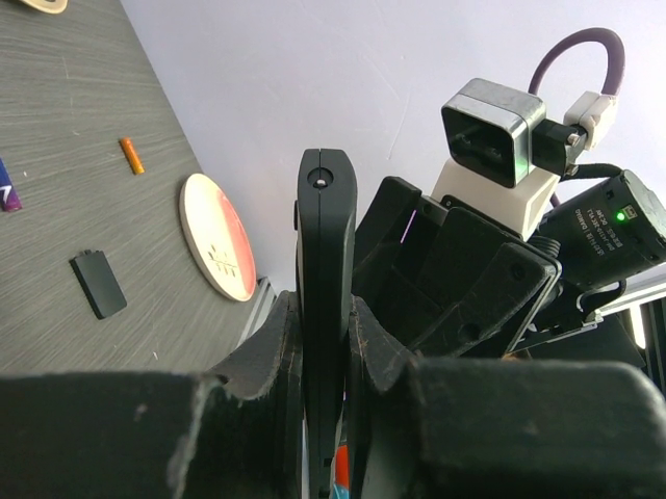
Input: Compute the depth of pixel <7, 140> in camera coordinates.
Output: 31.5 centimeters or so.
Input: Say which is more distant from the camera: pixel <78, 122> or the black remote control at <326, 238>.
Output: Farther: pixel <78, 122>
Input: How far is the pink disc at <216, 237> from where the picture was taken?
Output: I'd estimate 62.3 centimeters.
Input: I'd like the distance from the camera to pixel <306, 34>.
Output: Roughly 65.5 centimeters from the viewpoint.
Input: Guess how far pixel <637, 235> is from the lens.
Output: Depth: 20.7 centimeters.
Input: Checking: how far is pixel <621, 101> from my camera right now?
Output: Approximately 68.8 centimeters.
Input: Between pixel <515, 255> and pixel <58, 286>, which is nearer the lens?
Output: Pixel <515, 255>.
